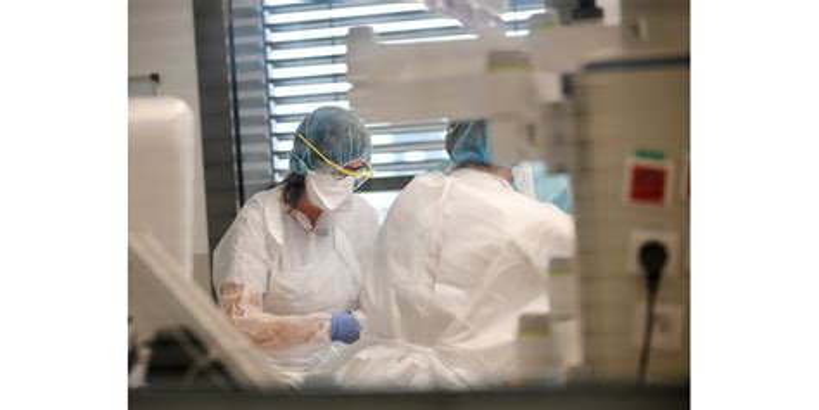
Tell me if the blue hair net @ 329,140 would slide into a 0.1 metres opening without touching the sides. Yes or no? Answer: no
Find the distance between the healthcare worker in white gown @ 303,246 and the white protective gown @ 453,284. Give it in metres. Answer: The Euclidean distance from the healthcare worker in white gown @ 303,246 to the white protective gown @ 453,284 measures 0.75 metres.
